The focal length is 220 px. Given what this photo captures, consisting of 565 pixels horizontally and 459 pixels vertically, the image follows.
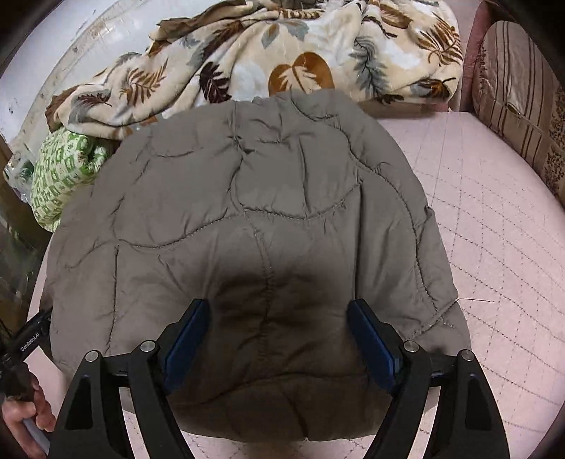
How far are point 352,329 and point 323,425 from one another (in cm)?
5.1

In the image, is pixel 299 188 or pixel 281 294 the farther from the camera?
pixel 299 188

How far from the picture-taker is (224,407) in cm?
8.1

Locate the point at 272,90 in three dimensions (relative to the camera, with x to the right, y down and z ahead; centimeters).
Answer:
(-1.0, -24.9, 29.1)

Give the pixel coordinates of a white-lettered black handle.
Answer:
[30,341]

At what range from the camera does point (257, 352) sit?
9.6cm

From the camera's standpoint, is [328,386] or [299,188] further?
[299,188]

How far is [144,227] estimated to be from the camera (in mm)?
124

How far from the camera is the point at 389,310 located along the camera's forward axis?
9.7 centimetres

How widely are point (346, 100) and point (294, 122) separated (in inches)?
2.81

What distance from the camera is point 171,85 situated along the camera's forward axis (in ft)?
0.932

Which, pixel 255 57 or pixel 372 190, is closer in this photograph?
pixel 372 190

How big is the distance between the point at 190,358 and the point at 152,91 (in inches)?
18.56

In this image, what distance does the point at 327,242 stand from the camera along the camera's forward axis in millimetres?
114

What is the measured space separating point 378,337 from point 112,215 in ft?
0.627

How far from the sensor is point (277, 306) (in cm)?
10.5

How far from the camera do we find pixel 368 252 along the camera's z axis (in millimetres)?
108

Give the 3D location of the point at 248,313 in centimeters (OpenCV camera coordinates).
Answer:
(-1.5, 3.5, 10.4)
